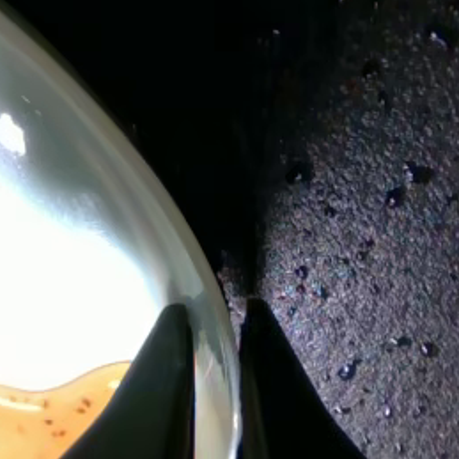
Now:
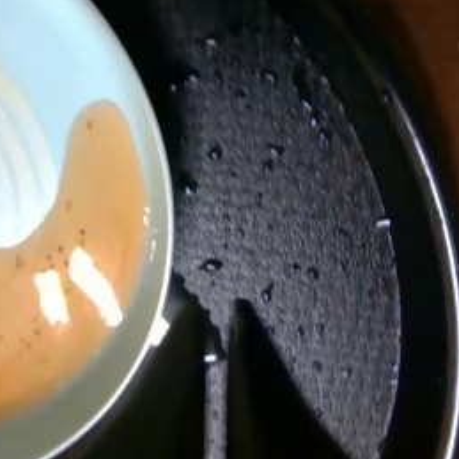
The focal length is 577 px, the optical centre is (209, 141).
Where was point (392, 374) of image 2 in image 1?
out of view
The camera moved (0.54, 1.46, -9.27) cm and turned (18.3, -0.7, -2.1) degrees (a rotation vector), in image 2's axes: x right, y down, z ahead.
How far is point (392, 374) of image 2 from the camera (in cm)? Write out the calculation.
Match in image 1: out of view, so can't triangulate
Depth ~ 18.2 cm
